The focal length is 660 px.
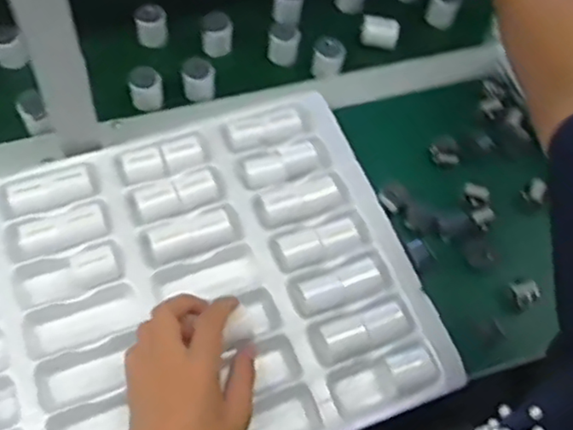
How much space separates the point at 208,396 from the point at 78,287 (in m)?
0.162

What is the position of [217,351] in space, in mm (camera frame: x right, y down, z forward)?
(-52, 102, 494)

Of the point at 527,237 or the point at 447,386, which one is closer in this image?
the point at 447,386

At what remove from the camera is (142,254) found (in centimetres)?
57.3

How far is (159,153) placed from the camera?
61.0 centimetres

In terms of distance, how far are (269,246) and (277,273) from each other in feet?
0.083

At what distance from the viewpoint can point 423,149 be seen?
0.667 meters

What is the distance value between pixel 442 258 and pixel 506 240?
0.068 meters

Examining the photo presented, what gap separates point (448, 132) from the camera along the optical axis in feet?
2.186

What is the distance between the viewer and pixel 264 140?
0.636 meters

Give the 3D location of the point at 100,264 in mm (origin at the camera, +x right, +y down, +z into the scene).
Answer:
(-159, 42, 554)

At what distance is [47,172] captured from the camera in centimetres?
59.2

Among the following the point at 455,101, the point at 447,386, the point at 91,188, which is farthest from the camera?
the point at 455,101

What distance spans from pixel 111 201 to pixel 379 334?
10.44 inches

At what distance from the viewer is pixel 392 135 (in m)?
0.680

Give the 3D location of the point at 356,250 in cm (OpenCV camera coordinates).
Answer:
(6.2, 3.1, 58.7)

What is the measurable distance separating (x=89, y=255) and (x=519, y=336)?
37.3cm

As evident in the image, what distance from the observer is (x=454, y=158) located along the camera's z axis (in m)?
0.648

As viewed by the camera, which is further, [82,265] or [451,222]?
[451,222]

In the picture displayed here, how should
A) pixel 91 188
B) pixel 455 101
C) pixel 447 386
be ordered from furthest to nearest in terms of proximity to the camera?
1. pixel 455 101
2. pixel 91 188
3. pixel 447 386

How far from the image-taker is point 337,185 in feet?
2.057

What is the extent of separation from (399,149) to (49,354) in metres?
0.383

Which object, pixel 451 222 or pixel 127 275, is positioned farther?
pixel 451 222
